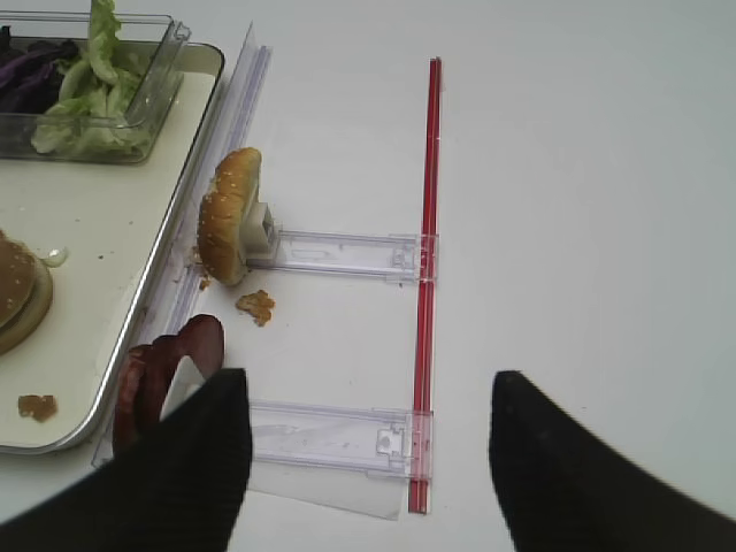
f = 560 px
Horizontally, the bottom bun is offset from the gripper to the left.
The along-axis distance from the fingertips to the bottom bun works out to 22.3 cm.
